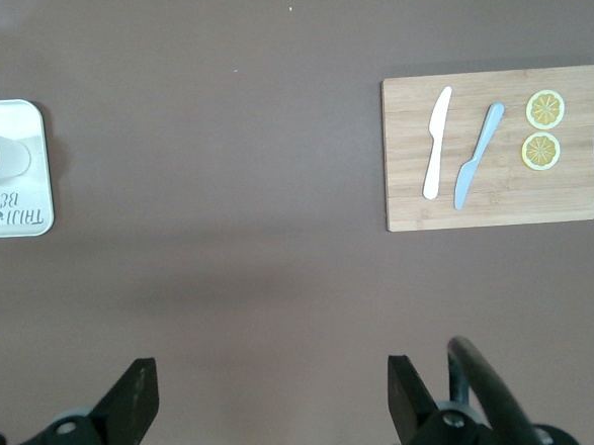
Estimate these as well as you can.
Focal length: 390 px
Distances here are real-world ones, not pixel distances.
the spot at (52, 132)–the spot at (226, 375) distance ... 49.6 cm.
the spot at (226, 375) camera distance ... 67.2 cm.
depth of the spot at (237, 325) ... 66.1 cm.
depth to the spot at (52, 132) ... 63.2 cm.
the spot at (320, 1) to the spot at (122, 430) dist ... 63.2 cm.
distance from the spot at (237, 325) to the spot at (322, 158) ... 31.1 cm.
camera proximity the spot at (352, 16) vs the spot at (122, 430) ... The spot at (122, 430).
